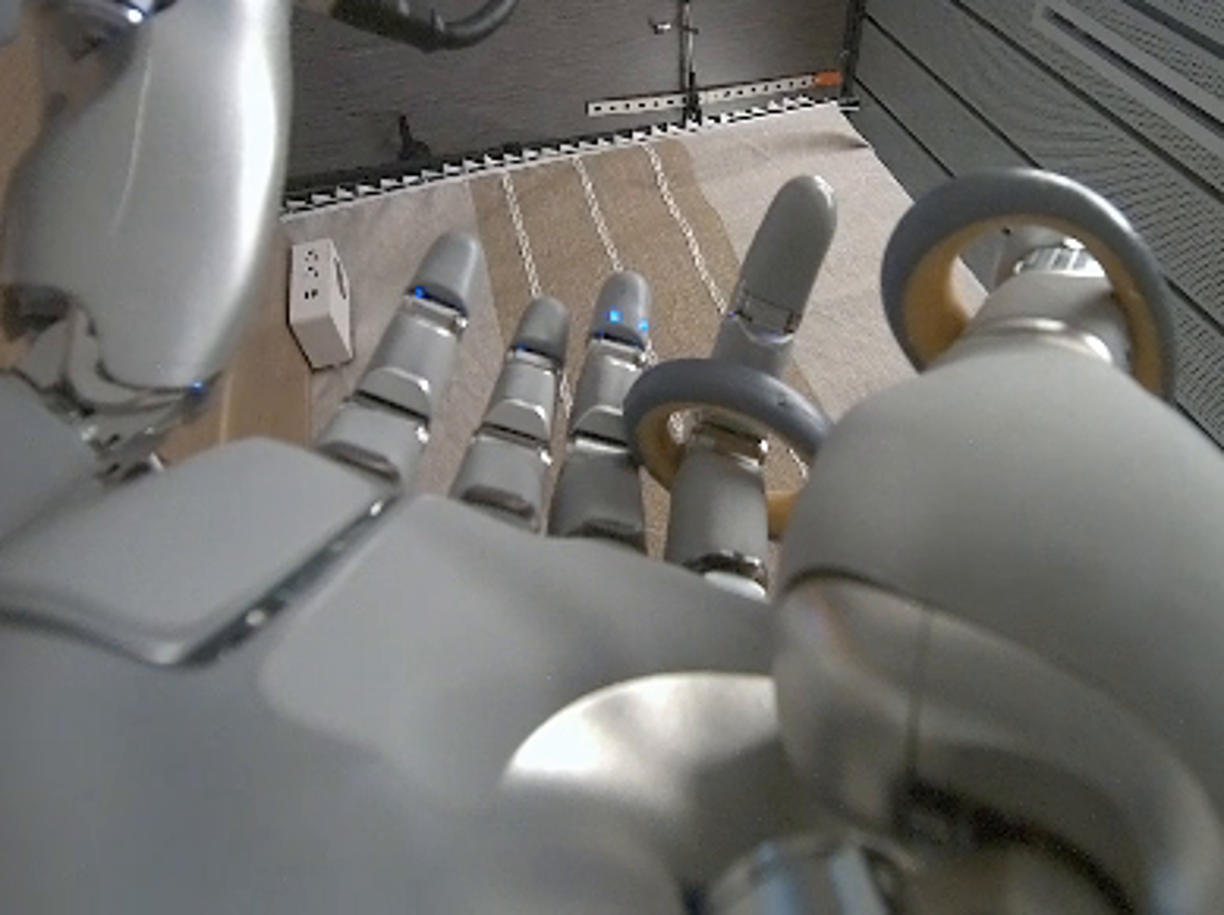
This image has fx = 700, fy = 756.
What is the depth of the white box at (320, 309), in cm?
87.2
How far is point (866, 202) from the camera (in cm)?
102.8
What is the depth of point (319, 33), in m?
1.765
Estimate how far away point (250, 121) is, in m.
0.143
